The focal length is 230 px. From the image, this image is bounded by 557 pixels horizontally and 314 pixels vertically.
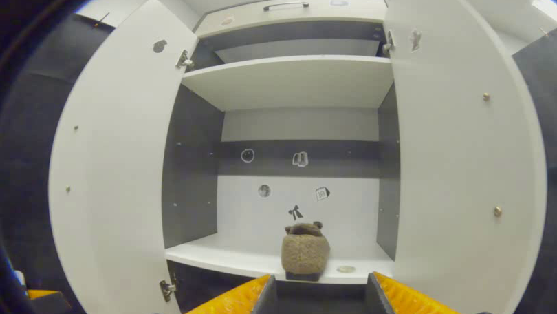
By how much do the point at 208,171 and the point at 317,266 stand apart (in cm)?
46.1

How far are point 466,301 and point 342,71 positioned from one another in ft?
1.566

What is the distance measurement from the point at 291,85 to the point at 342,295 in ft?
2.198

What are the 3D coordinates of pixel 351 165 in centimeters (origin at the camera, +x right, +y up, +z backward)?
(20.0, -2.4, -57.9)

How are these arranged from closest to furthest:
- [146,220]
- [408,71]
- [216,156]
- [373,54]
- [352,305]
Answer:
[408,71]
[146,220]
[352,305]
[373,54]
[216,156]

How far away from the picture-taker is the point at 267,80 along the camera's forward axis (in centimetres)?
49.6

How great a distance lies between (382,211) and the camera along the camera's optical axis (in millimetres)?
491

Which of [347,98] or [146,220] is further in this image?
[347,98]

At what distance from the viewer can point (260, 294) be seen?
10.7cm

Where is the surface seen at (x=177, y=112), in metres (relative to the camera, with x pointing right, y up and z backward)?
(-0.243, 0.127, -0.479)

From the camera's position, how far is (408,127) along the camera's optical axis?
0.945 feet

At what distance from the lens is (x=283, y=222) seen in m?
0.598

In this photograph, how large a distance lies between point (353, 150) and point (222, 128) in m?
0.419

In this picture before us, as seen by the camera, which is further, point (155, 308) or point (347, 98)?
point (347, 98)

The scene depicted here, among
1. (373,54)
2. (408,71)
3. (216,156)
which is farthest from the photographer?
(216,156)

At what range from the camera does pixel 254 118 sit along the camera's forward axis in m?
0.686

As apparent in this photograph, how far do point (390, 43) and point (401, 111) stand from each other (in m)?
0.188

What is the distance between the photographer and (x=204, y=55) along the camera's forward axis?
0.533 m

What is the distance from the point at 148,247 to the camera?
0.348 meters

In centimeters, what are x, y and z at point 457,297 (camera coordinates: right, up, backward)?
(15.1, -13.3, -10.3)

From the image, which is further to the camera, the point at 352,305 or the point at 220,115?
the point at 220,115

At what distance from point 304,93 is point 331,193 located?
316 mm

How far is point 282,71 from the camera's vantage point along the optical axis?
1.479 ft
